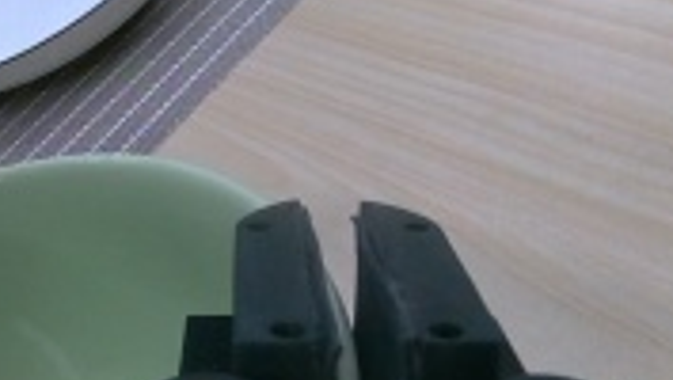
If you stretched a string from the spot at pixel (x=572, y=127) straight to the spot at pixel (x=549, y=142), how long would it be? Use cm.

Roughly 0.8 cm

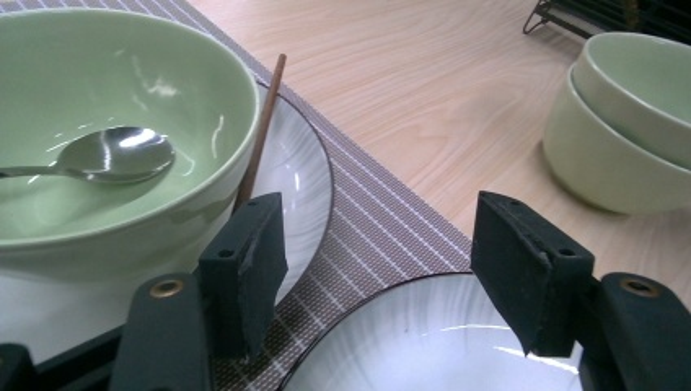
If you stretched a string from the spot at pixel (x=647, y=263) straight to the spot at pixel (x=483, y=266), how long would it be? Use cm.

Roughly 21.2 cm

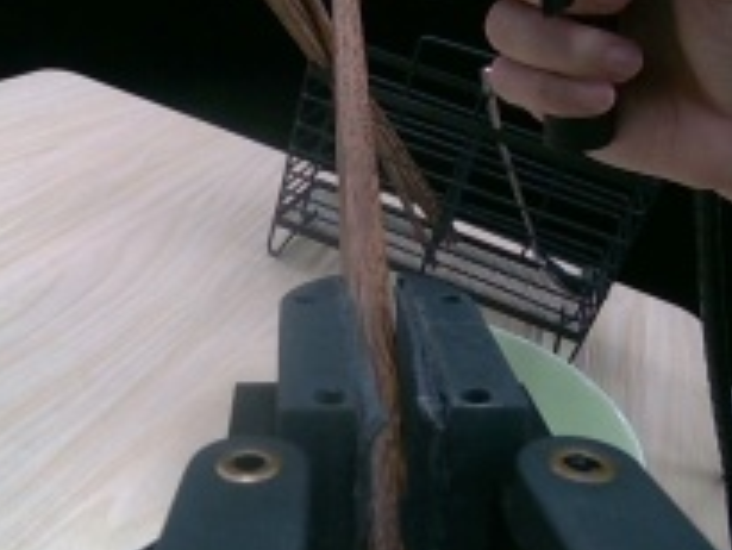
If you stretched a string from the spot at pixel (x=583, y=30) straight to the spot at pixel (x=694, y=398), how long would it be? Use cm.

Roughly 32.7 cm

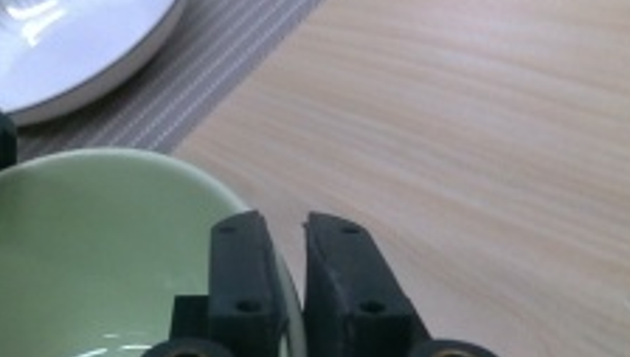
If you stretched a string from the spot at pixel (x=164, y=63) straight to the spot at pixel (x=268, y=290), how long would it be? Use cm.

Roughly 29.6 cm

